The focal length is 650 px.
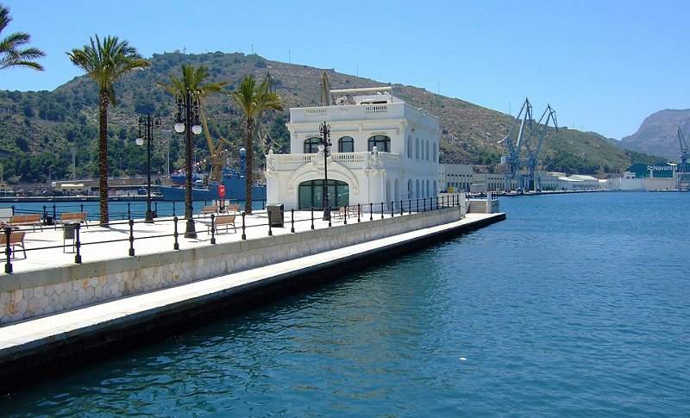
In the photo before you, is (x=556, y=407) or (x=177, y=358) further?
(x=177, y=358)

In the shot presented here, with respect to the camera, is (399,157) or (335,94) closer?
(399,157)

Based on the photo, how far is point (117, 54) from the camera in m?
29.4

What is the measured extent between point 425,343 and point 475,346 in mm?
1156

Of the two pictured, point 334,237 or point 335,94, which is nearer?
point 334,237

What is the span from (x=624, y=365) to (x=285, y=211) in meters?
30.1

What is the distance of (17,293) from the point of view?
12773 millimetres

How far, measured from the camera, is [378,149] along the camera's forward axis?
46594 mm

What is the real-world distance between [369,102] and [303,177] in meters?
11.1

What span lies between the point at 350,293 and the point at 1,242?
1063 centimetres

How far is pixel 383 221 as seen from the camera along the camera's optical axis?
111 ft

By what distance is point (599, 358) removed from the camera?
45.4ft

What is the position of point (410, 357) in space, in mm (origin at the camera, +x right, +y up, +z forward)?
(1437, -3232, 14164)

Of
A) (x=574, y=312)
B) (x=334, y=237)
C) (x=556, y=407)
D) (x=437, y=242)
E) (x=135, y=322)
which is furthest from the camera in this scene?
(x=437, y=242)

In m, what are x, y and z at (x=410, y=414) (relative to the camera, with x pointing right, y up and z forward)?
(1.11, -3.48, 10.98)

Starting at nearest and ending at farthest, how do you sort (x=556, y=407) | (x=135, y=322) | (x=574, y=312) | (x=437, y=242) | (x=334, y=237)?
(x=556, y=407) → (x=135, y=322) → (x=574, y=312) → (x=334, y=237) → (x=437, y=242)

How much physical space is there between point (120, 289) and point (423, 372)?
753cm

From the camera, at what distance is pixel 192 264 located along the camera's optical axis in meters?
18.2

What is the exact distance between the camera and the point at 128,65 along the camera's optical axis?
2986cm

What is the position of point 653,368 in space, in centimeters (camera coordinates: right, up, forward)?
(628, -325, 1325)

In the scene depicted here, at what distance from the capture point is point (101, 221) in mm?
29172

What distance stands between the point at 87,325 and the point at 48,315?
4.38ft

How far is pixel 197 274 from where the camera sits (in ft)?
60.6
